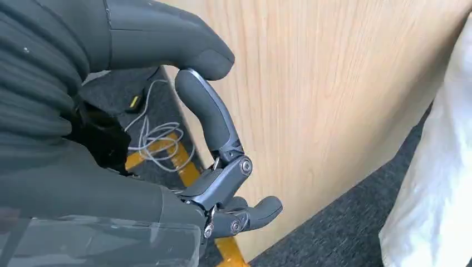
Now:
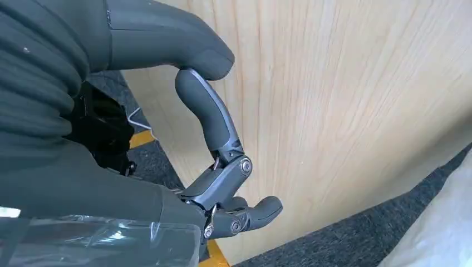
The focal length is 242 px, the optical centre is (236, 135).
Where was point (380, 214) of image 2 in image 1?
[374, 182]
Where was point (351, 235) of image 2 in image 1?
[353, 207]
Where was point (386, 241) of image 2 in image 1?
[385, 205]
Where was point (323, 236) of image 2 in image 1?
[328, 214]
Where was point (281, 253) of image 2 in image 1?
[292, 239]
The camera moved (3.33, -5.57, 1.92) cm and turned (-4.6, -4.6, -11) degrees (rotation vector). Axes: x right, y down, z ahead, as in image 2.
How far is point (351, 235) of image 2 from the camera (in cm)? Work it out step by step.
In image 1: (353, 207)
Lens distortion: small
Corrected for the turn = (353, 207) rotated by (4.6, 4.6, 11) degrees = (360, 212)
Parallax in y = 212 − 235 = -23 px
Pixels from centre = 212 − 135 = 77 px
Depth = (focal length × move down − pixels from centre × move ahead) ÷ parallax = (242 × (-5.57) − 77 × 1.92) ÷ (-23) = (-1347.94 − 147.84) ÷ (-23) = -1495.78 ÷ (-23) = 65.0 cm
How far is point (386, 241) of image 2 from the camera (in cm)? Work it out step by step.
In image 1: (385, 205)
Lens distortion: small
Corrected for the turn = (385, 205) rotated by (4.6, 4.6, 11) degrees = (394, 217)
Parallax in y = 217 − 241 = -24 px
Pixels from centre = 217 − 135 = 82 px
Depth = (focal length × move down − pixels from centre × move ahead) ÷ parallax = (242 × (-5.57) − 82 × 1.92) ÷ (-24) = (-1347.94 − 157.44) ÷ (-24) = -1505.38 ÷ (-24) = 62.7 cm
